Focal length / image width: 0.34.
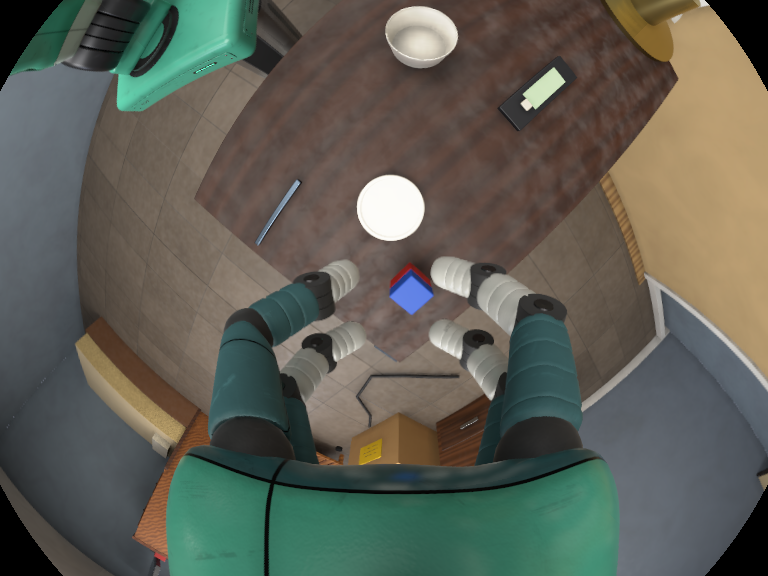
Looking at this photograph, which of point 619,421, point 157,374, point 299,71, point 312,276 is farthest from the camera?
point 157,374

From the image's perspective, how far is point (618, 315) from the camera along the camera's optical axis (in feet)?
4.71

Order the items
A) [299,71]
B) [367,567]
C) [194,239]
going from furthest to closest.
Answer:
1. [194,239]
2. [299,71]
3. [367,567]

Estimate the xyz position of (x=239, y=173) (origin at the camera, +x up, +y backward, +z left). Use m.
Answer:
(0.198, -0.371, 0.250)

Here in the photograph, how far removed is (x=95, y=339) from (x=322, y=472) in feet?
11.66

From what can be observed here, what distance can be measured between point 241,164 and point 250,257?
1.13m

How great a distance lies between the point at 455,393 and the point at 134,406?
3140 millimetres

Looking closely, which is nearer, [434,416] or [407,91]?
[407,91]

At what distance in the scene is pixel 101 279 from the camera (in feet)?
4.92

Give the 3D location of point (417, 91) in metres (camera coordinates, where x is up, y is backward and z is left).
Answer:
(0.293, -0.309, -0.050)

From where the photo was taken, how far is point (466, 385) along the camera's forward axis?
174.3 centimetres

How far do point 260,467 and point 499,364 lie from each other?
10.1 cm

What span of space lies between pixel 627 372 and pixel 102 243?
506.9 cm

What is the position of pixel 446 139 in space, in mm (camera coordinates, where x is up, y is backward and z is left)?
(225, -342, -95)

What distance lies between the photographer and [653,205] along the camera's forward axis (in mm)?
778

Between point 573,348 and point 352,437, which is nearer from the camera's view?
point 573,348

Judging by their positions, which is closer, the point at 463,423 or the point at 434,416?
the point at 463,423

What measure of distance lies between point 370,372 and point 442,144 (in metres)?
1.58

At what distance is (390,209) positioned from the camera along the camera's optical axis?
1.278 feet

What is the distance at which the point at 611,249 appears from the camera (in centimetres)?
121.8

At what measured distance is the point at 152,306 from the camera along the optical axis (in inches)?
62.26

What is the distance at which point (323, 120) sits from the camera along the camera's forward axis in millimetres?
334

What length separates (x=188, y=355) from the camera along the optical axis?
1.79 m
